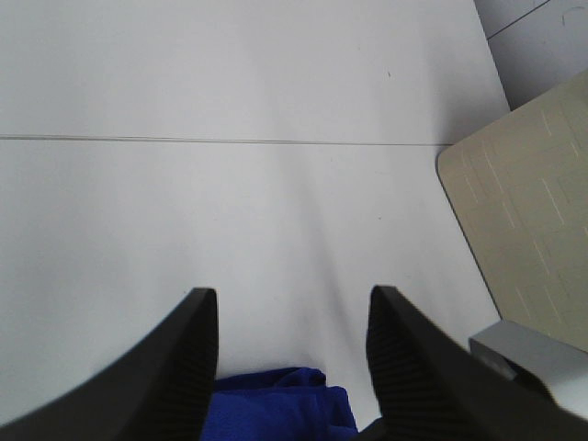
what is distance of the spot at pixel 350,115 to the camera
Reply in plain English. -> The estimated depth of the spot at pixel 350,115 from the camera is 52.0 centimeters.
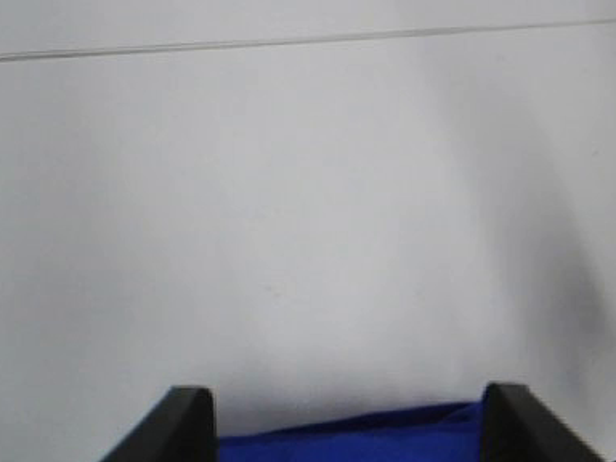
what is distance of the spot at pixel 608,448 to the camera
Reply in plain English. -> The estimated depth of the spot at pixel 608,448 from the camera is 42.4 centimeters.
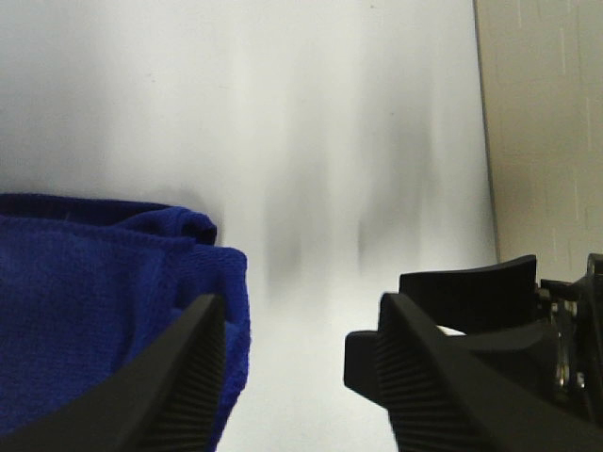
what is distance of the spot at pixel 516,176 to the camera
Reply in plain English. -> The estimated depth of the spot at pixel 516,176 from the camera is 39.2 centimeters.
